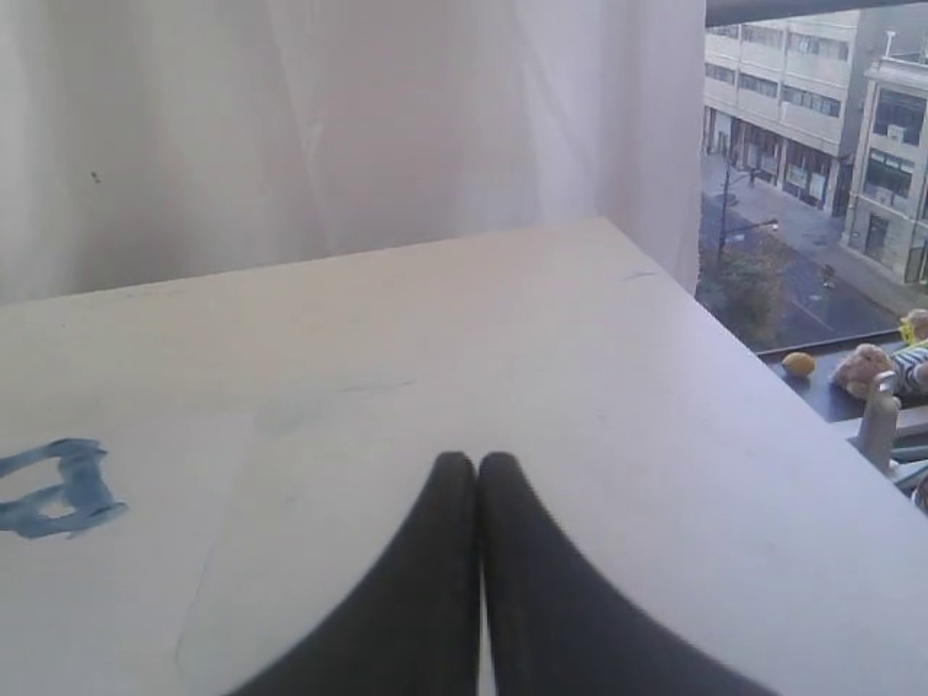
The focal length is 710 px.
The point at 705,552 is 0 mm above the work surface.
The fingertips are 185 mm off the work surface.
